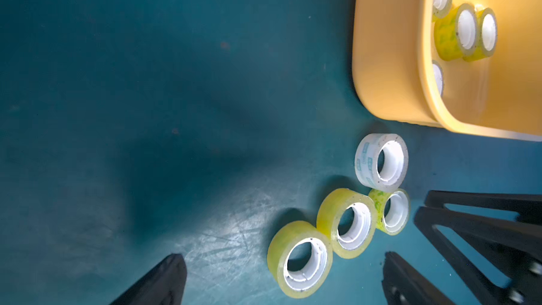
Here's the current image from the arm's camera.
| the yellowish roll near (486,17) z distance from camera | 21 cm |
| measured fingertip distance to the tape roll near (350,244) | 8 cm |
| lateral gap to the yellowish roll near (486,17) | right by 21 cm |
